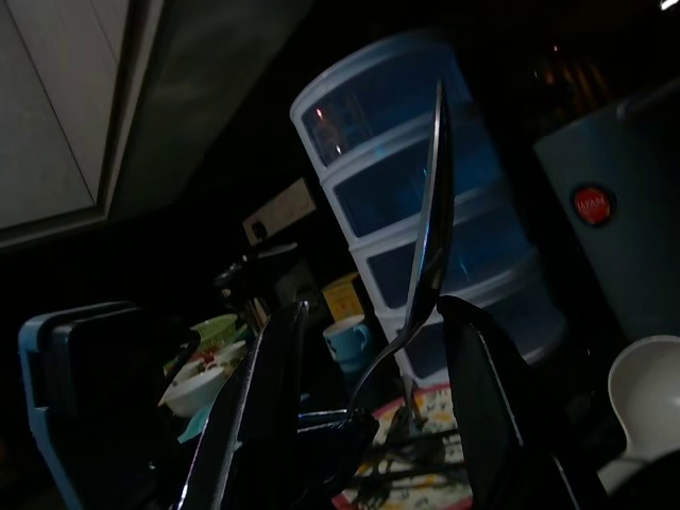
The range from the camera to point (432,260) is 101 millimetres.
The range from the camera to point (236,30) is 528 millimetres.
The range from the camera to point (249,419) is 69 millimetres.
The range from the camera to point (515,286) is 472 millimetres.
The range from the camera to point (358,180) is 525 millimetres.
